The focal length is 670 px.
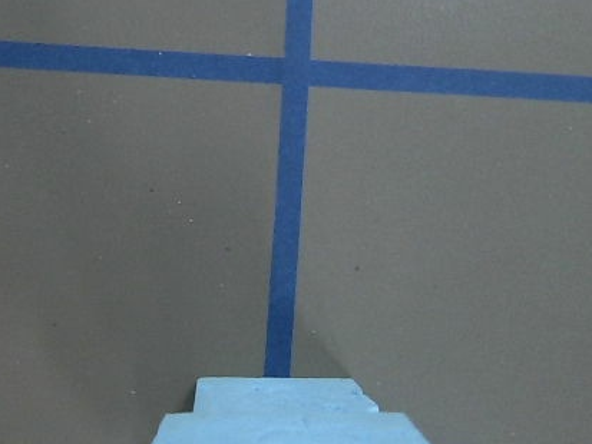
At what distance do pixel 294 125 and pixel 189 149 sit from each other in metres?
0.04

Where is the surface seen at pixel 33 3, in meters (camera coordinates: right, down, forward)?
(-0.099, -0.083, 0.246)

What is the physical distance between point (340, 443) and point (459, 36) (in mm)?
170

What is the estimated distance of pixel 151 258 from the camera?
248 millimetres

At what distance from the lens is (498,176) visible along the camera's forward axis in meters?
0.26

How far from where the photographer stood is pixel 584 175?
26.3 centimetres

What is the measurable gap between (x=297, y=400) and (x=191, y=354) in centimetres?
5.2

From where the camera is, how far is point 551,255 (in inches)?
10.29

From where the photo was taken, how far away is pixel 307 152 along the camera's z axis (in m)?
0.25

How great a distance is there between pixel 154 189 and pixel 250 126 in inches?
1.72

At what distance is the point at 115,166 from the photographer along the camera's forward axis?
0.25 meters

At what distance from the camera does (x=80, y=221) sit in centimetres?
24.6

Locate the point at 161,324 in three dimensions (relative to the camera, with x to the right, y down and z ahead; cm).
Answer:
(-5.1, 3.9, 24.8)

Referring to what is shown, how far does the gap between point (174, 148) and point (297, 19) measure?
68mm

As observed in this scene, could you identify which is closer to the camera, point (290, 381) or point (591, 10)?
point (290, 381)

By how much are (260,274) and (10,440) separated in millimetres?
113

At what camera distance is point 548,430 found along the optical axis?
0.26 metres

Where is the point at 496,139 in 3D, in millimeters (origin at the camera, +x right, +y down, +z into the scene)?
(76, -31, 261)

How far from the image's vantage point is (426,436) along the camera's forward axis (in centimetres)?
25.6
